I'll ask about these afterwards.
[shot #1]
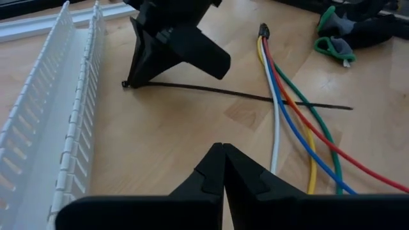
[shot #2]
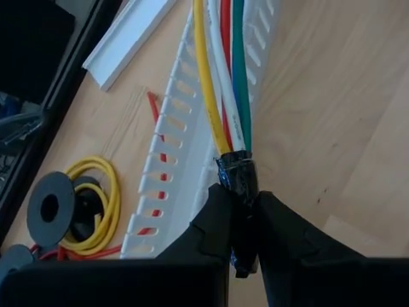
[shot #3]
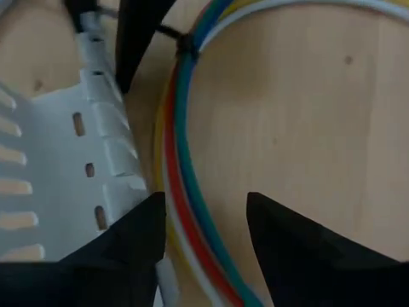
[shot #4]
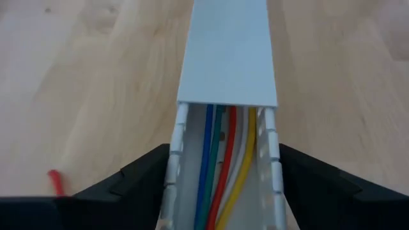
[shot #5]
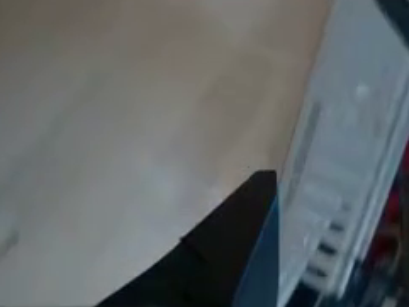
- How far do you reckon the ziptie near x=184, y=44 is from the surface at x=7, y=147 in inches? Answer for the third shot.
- 4.1 inches.
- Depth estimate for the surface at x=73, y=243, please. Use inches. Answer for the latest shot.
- 5.8 inches.
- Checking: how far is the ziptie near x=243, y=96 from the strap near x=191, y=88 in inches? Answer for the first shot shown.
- 2.7 inches.
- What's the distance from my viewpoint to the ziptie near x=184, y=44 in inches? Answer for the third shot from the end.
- 6.0 inches.
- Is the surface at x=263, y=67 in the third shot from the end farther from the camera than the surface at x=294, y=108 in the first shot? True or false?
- False.
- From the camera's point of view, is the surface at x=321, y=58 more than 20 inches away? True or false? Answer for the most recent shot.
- False.
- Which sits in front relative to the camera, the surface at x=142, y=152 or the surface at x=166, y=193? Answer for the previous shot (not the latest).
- The surface at x=166, y=193.
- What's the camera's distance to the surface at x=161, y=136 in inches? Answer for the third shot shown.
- 5.6 inches.
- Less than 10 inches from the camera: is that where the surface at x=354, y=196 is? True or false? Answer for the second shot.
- True.
